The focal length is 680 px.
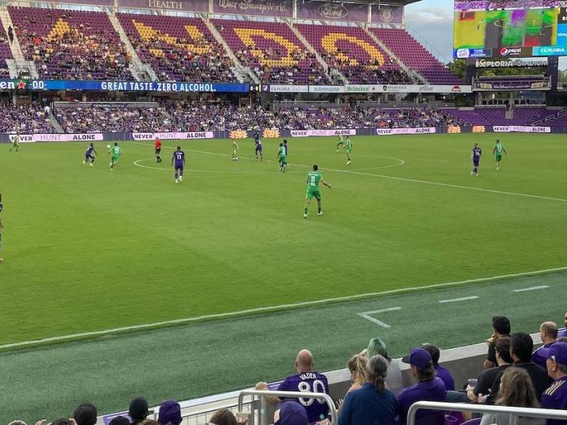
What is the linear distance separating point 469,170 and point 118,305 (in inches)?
1095

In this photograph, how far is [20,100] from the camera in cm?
7108

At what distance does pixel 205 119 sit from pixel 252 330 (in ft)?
206

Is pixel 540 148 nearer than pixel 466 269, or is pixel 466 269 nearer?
pixel 466 269

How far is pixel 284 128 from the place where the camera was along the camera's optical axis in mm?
75252

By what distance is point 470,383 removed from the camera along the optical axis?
300 inches

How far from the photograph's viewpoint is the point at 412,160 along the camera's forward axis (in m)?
44.0

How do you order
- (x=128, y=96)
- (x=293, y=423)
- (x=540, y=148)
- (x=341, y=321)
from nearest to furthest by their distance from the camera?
(x=293, y=423)
(x=341, y=321)
(x=540, y=148)
(x=128, y=96)

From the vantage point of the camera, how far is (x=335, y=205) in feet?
82.8

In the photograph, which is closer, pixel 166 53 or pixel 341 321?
pixel 341 321

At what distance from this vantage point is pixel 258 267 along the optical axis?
53.6 feet

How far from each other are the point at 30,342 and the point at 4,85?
197 ft

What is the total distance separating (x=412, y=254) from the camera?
17.7 metres

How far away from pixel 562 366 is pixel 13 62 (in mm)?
72390

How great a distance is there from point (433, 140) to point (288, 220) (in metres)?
45.4

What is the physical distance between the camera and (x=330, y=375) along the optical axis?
7964 millimetres

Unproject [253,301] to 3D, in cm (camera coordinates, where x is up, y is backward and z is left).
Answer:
(-178, -1362, 59)

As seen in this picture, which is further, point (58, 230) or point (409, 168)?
point (409, 168)

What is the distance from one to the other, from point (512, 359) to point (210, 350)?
5562 millimetres

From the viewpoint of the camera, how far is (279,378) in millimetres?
9938

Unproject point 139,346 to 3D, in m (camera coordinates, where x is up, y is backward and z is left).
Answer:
(-2.20, -11.24, 2.37)

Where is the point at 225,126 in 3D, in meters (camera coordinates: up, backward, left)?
(9.19, -72.69, 6.13)

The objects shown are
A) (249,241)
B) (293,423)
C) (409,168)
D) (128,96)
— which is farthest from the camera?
(128,96)
